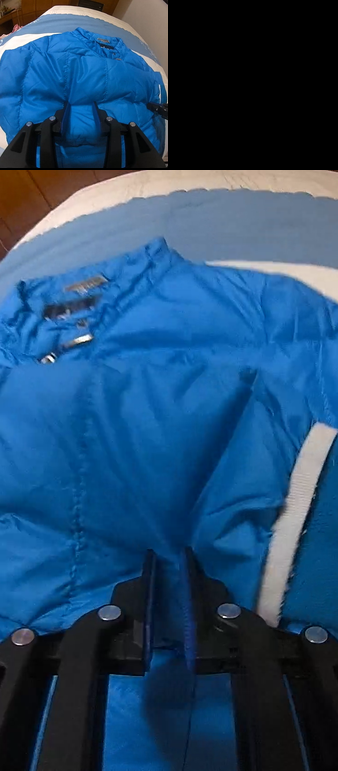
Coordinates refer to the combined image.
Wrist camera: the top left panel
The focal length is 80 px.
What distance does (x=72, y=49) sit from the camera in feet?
0.485

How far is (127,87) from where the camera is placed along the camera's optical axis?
5.14 inches

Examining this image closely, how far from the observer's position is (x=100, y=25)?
1.049 feet

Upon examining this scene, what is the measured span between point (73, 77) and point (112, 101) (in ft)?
0.251

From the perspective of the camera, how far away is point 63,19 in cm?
27.1

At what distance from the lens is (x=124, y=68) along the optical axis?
5.57 inches

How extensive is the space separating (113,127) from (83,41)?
6.95 inches

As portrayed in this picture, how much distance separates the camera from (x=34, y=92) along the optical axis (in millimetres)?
94

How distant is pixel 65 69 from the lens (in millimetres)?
113

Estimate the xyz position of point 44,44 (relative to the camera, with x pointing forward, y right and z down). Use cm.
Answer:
(13.6, -8.3, -8.4)

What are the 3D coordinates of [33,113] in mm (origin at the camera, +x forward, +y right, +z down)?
(86, -69, 40)

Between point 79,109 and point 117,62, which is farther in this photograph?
point 117,62

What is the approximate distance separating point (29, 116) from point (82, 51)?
15.0 cm

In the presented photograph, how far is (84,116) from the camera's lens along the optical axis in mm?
106

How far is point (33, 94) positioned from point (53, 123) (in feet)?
0.178

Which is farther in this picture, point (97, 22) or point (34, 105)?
point (97, 22)

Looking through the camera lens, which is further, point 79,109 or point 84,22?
point 84,22

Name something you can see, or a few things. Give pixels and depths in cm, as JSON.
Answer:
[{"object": "bright blue puffer jacket", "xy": [54, 77], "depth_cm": 10.7}]
